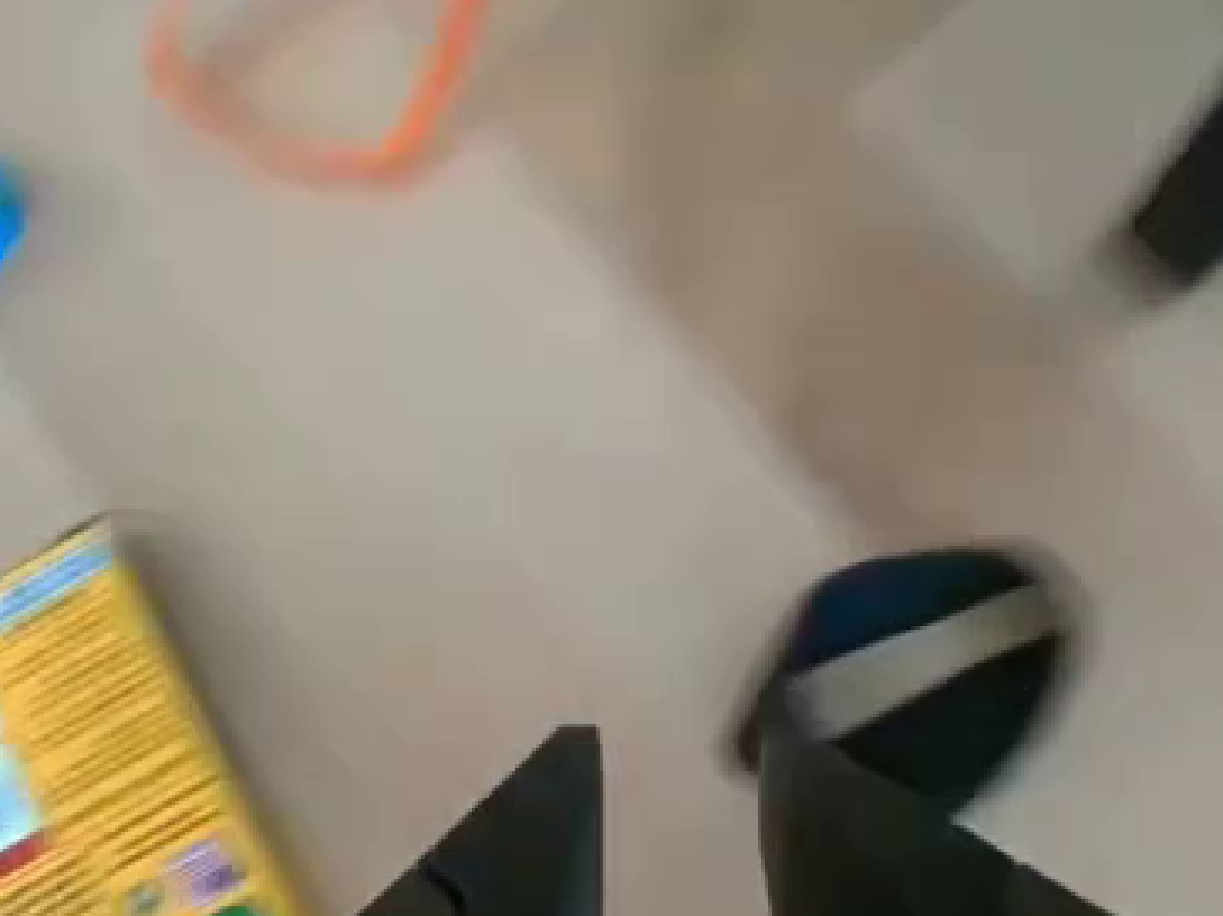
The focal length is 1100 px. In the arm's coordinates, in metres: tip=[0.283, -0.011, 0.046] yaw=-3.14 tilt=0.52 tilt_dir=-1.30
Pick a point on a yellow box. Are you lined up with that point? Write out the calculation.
Yellow box: at (25, 782)
Going straight down, the gripper lands at: (720, 767)
Gap right in the picture ≈ -0.107 m
Gap up in the picture ≈ -0.003 m
Picture right, in the arm's axes = (cos(yaw), sin(yaw)) = (cos(-3.14), sin(-3.14)) = (-1.000, -0.002)
Picture up, in the arm's axes = (-sin(yaw), cos(yaw)) = (0.002, -1.000)
Move = gap right × picture right + gap up × picture up = -0.107 × (-1.000, -0.002) + (-0.003) × (0.002, -1.000) = (0.107, 0.003) m
New position = tip + move = (0.283, -0.011) + (0.107, 0.003) = (0.390, -0.008) m
Distance to move = √(0.107² + 0.003²) = 0.107 m
Lined up (within 0.02 m)? 0.107 ≥ 0.02, so no
